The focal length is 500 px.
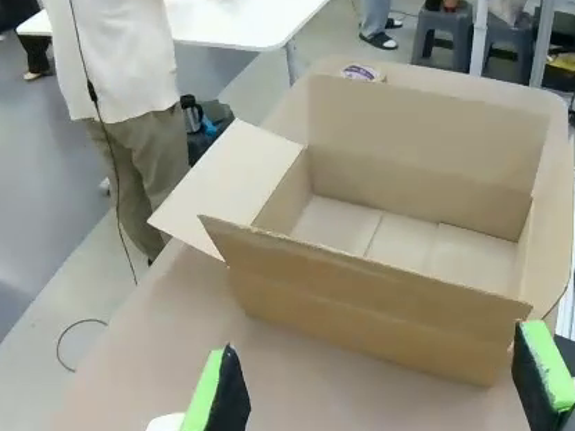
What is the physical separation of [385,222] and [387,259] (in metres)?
0.077

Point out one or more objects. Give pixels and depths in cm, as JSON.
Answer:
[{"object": "box", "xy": [399, 216], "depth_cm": 78.6}]

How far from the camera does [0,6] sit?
111.17 inches

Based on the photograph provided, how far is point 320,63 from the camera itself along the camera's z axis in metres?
1.153

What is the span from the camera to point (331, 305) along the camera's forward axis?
562mm

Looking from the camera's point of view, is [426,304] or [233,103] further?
[233,103]

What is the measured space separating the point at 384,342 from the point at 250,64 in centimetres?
248.7

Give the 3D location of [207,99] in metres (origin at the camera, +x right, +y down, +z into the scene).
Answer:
(-0.435, -0.617, 2.612)

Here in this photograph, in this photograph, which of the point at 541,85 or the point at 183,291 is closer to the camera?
the point at 183,291

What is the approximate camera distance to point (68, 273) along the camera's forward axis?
1.969 meters

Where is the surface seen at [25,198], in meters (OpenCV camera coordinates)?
(-1.346, -0.073, 2.338)

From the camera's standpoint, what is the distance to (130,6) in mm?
1085

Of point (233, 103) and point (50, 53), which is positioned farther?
point (50, 53)

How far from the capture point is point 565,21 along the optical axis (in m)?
2.467

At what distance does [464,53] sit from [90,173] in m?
2.029

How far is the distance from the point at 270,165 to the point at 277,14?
0.837 m

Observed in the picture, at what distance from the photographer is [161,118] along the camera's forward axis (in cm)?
129.9

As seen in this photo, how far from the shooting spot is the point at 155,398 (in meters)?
0.616
